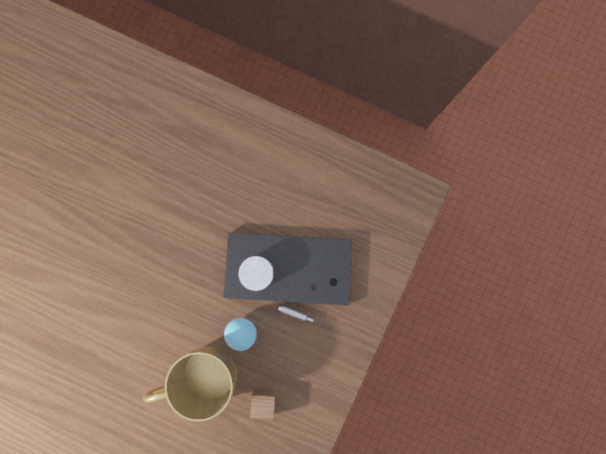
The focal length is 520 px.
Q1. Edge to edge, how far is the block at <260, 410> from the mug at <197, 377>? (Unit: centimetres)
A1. 2.4 cm

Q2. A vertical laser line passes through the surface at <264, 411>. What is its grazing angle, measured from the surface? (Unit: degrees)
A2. 90°

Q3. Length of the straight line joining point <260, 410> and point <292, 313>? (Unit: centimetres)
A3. 13.2 cm

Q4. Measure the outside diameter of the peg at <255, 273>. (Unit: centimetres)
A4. 4.5 cm

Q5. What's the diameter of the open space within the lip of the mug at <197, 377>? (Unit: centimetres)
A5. 7.8 cm

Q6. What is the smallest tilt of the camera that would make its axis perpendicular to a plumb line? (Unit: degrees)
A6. 86°

